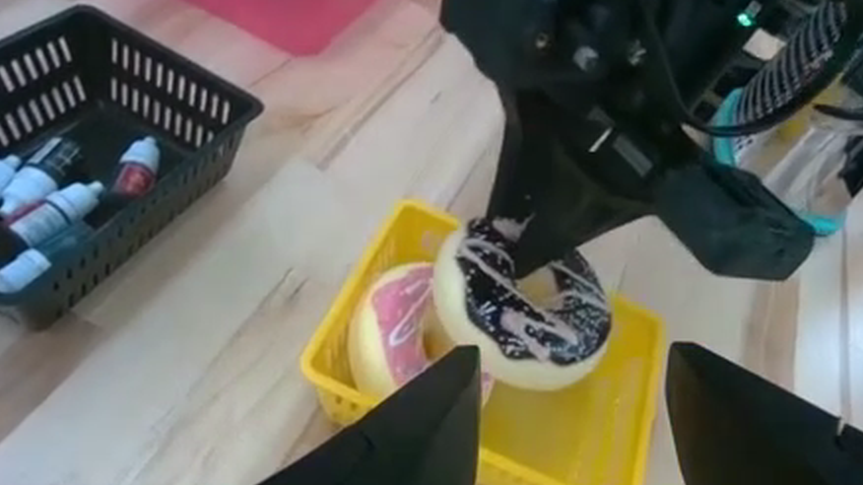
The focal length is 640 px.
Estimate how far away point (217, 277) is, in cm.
32.9
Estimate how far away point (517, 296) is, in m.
0.26
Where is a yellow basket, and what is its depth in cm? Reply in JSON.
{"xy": [566, 440], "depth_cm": 34.1}
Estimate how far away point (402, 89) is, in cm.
46.7
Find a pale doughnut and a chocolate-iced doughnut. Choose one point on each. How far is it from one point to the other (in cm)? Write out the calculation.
Pale doughnut: pixel (391, 320), depth ~ 28.0 cm
Chocolate-iced doughnut: pixel (534, 322), depth ~ 25.6 cm
Offset in the image plane ~ 6.3 cm
Depth offset = 28.0 - 25.6 = 2.4 cm
Distance = sqrt(offset in the image plane**2 + depth offset**2) = sqrt(6.3**2 + 2.4**2) = 6.7 cm
